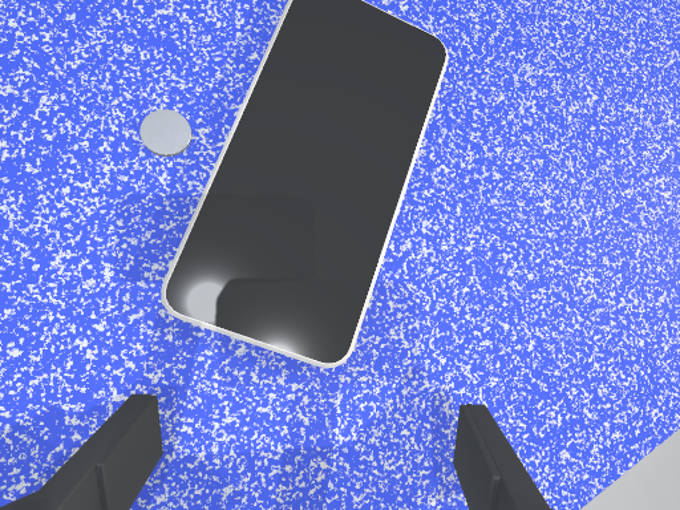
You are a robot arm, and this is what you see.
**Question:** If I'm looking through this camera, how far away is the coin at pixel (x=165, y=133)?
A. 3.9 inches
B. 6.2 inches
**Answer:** B. 6.2 inches

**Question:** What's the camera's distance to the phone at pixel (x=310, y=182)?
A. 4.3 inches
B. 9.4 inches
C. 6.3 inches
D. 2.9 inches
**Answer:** C. 6.3 inches

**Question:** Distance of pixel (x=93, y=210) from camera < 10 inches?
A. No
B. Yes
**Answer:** B. Yes

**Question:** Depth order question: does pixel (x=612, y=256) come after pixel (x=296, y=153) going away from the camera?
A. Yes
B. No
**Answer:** A. Yes

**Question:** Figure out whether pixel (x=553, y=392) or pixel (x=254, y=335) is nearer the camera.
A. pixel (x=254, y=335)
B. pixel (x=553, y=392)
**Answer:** A. pixel (x=254, y=335)

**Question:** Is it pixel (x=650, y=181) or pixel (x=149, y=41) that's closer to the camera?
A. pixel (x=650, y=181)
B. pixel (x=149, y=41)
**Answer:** B. pixel (x=149, y=41)

